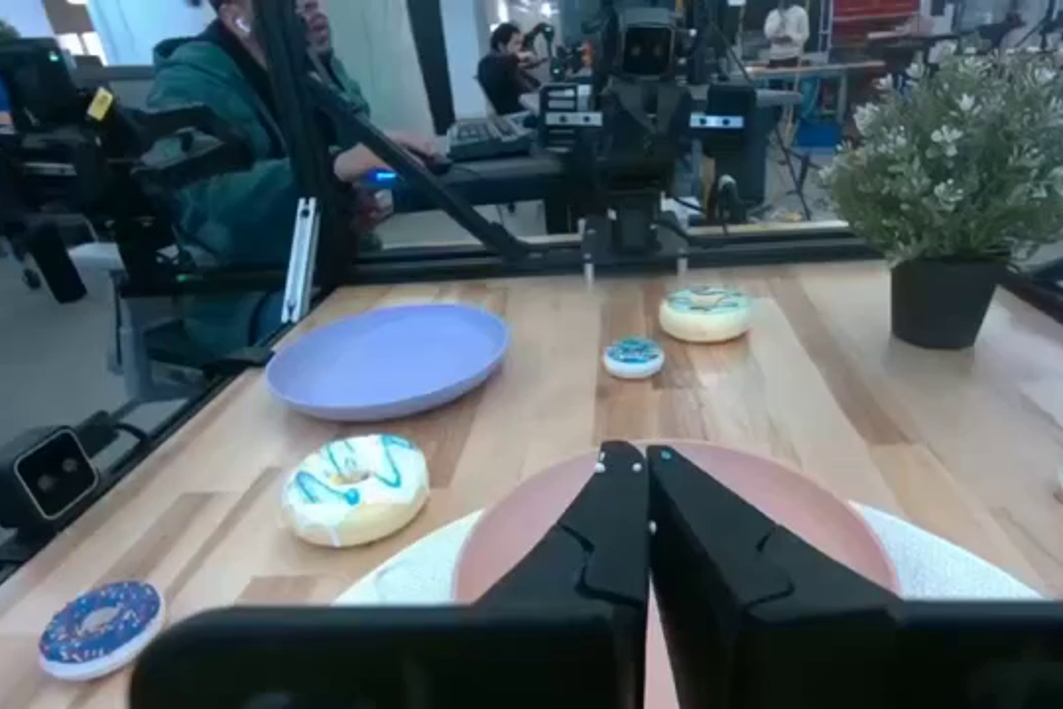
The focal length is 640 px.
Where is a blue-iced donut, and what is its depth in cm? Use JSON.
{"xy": [97, 633], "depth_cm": 28.8}
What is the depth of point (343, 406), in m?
0.449
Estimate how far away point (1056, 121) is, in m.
0.414
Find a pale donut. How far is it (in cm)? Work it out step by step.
Position in the image: (355, 491)
Edge pixels: (284, 503), (428, 479)
Apparent size = √((428 − 284)² + (503 − 479)²) = 146 px
Real size ≈ 7.8 cm
Distance from the camera = focal length × real size / apparent size = 640 × 7.8 / 146 = 34.2 cm
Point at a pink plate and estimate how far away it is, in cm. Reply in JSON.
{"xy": [766, 483], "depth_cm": 34.6}
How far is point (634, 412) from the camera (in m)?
0.464
